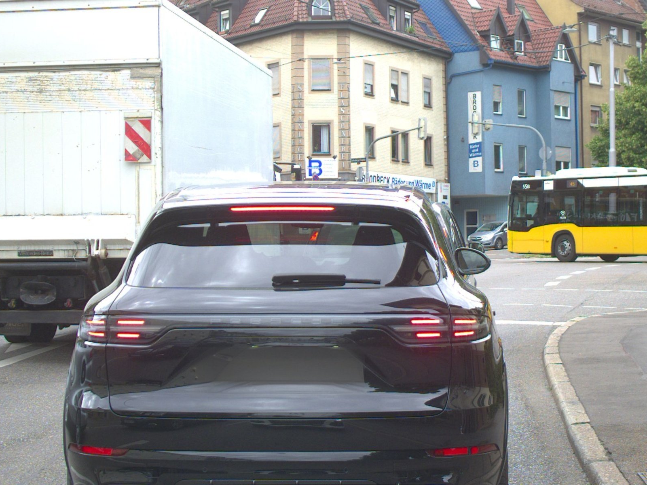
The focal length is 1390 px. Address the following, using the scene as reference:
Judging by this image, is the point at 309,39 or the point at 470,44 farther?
the point at 470,44

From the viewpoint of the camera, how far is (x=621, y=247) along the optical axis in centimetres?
4421

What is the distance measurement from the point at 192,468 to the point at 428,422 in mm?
973

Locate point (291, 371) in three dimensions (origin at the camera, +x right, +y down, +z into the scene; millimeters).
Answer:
(-127, 507, 5497)

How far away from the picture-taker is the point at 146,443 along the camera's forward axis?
221 inches

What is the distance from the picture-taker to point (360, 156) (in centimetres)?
6910

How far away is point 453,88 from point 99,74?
6606 centimetres

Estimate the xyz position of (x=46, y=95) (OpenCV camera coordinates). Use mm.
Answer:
(-2657, -1398, 13285)

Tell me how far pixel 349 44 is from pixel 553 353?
55.8 metres

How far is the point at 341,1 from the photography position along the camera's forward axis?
69.3 metres

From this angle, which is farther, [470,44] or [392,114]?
[470,44]

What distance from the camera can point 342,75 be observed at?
69.1 m

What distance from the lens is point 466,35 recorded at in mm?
78727

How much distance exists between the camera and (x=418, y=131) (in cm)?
7468

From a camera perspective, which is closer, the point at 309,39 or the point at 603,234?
the point at 603,234

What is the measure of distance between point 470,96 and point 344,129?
40.4 feet

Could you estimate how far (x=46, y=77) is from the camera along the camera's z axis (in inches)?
525

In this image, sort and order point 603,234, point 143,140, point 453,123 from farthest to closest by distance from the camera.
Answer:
point 453,123, point 603,234, point 143,140

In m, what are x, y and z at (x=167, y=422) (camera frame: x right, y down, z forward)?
(-0.63, 0.72, 5.58)

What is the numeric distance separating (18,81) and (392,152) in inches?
2326

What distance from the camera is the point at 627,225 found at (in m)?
44.1

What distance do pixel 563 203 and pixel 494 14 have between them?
34634mm

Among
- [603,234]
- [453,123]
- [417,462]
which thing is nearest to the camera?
[417,462]
